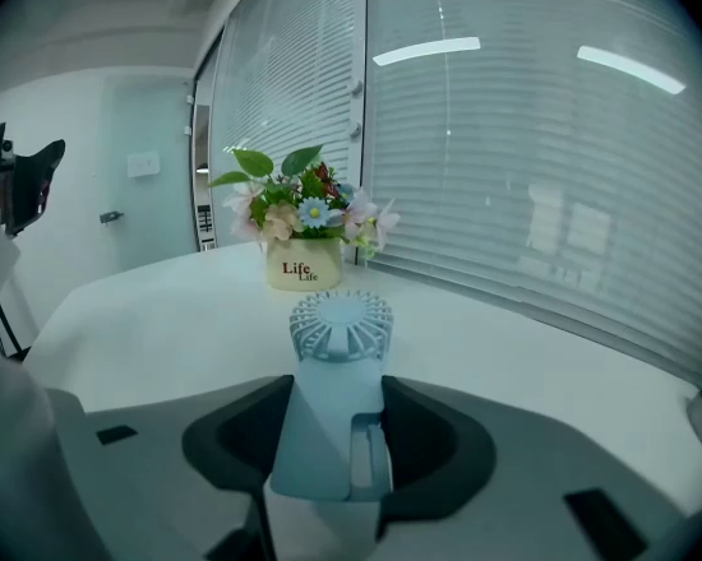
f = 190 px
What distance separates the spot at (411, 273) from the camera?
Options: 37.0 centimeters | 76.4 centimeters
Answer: 37.0 centimeters
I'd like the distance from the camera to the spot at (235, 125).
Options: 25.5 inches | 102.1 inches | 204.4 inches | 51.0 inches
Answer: 25.5 inches
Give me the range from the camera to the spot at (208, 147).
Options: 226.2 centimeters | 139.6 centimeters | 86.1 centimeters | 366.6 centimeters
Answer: 86.1 centimeters
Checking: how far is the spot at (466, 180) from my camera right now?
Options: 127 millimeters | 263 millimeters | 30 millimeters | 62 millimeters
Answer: 263 millimeters
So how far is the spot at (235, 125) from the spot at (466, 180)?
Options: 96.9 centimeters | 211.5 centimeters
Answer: 96.9 centimeters
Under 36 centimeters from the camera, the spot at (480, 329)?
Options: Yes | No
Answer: Yes
